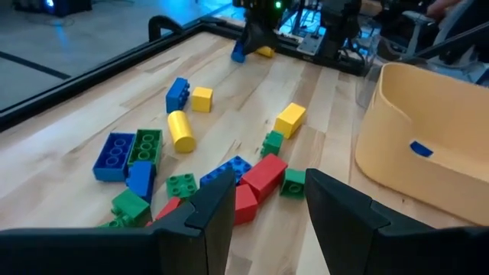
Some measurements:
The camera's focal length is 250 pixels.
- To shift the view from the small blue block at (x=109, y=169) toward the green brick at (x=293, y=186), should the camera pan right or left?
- right
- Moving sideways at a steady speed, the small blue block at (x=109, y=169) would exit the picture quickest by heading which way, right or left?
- left
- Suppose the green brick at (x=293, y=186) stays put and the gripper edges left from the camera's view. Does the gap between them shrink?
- no
